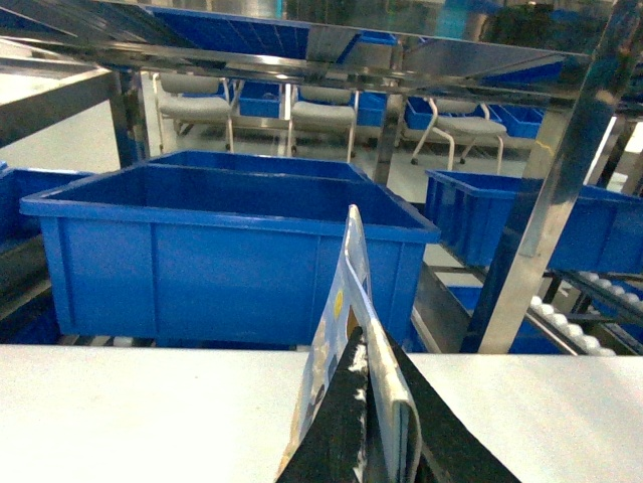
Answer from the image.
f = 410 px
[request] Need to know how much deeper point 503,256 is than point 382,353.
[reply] about 34.9 centimetres
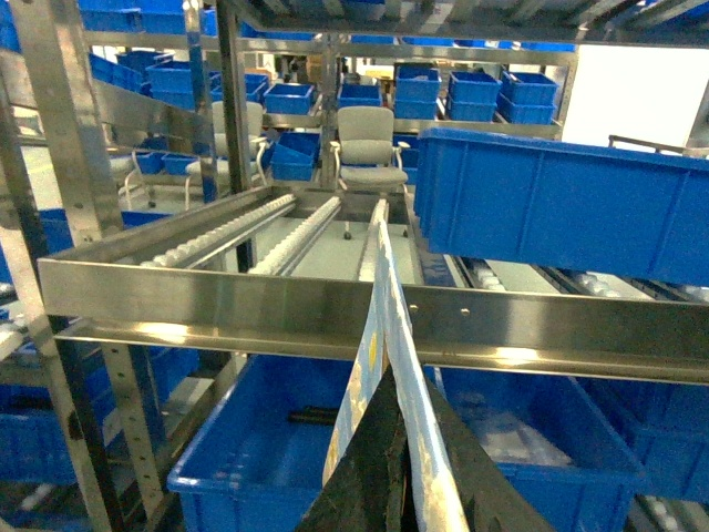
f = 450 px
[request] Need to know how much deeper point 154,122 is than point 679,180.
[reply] about 36.1 centimetres
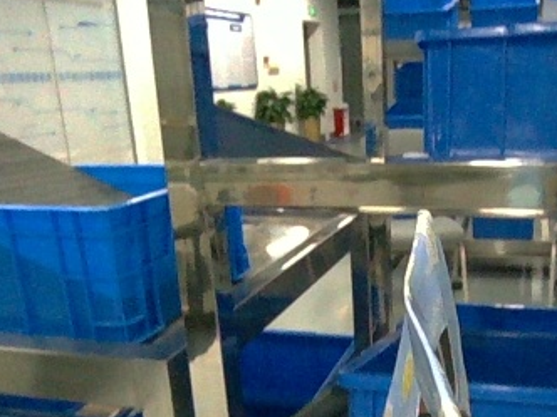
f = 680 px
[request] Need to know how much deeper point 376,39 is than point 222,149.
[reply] about 57.2 centimetres
